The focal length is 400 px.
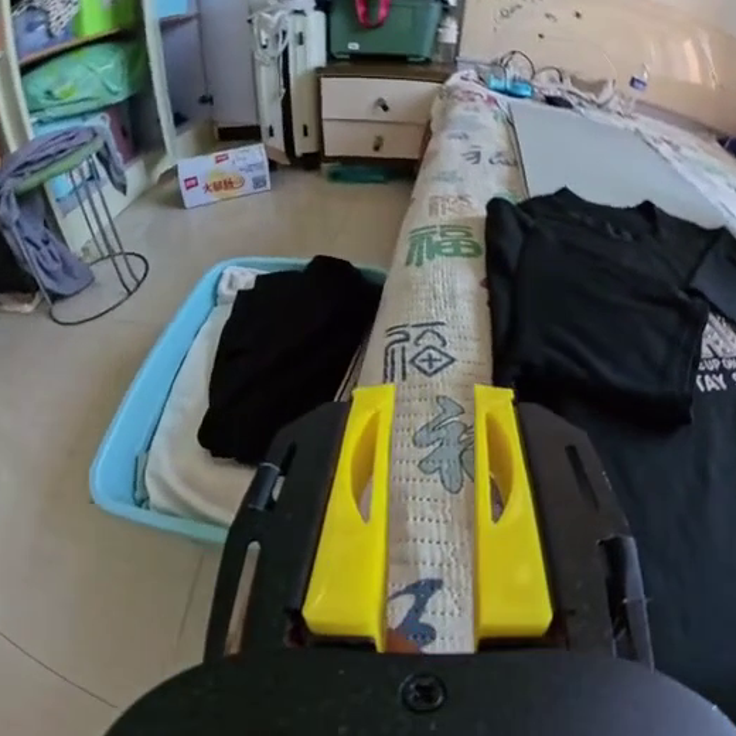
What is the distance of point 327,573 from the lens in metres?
0.069

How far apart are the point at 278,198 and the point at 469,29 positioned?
1.256 m

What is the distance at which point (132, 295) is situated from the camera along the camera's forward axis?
4.069ft

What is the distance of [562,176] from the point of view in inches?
24.77

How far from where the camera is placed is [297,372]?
581 millimetres

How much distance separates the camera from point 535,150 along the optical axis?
72.9 centimetres

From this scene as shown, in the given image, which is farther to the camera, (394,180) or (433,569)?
(394,180)

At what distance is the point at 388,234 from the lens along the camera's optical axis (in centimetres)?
142.5

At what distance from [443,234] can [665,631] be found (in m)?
0.478

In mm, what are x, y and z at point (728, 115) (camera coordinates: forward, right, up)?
(1332, 1932, 1472)

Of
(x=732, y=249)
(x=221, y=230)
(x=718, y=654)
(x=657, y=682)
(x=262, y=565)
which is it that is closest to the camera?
(x=657, y=682)

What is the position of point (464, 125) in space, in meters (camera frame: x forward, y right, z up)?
(0.900, 0.231, 0.633)

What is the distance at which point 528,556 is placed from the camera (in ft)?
0.215

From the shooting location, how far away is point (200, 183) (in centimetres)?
158.2

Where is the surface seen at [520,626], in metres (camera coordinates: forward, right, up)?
(0.055, 0.024, -0.044)

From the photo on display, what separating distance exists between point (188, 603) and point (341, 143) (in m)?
1.769

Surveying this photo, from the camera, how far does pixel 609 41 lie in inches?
52.23

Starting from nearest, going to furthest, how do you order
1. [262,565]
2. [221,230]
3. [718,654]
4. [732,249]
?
[262,565] < [718,654] < [732,249] < [221,230]

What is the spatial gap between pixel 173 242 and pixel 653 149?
1.741 meters

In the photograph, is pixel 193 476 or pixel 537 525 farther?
pixel 193 476

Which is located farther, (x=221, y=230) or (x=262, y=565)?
(x=221, y=230)

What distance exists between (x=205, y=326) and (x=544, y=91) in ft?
4.959

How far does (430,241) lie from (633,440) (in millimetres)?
345
